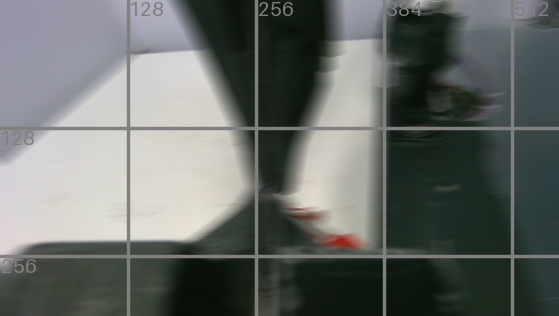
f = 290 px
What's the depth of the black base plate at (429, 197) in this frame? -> ~341 millimeters
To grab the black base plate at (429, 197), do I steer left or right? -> right
